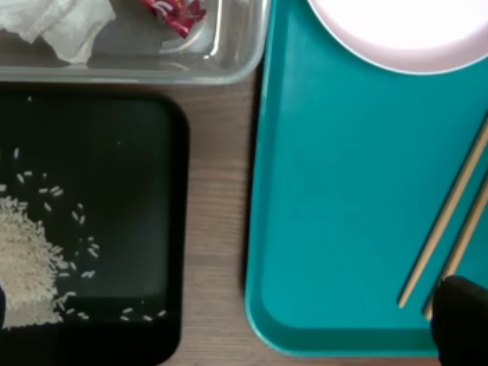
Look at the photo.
Is the black tray at 106,140 right of the gripper or left of it?
Left
i need the depth for the black tray at 106,140
Use centimetres.
31.2 centimetres
